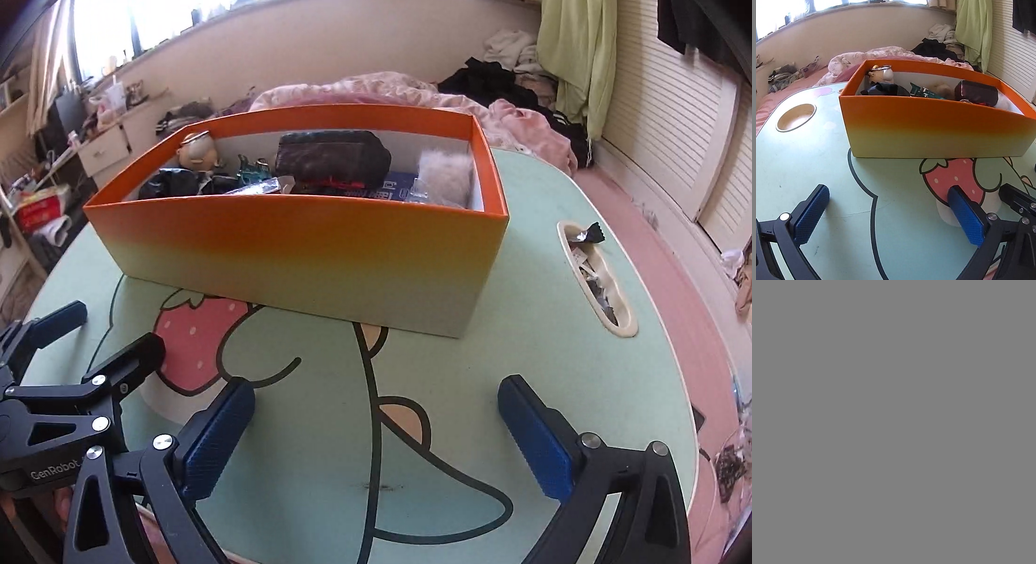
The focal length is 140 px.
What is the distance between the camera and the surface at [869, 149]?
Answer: 134 mm
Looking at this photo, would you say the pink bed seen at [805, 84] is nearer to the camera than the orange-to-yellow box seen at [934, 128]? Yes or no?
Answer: No
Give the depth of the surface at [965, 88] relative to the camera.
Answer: 159 mm
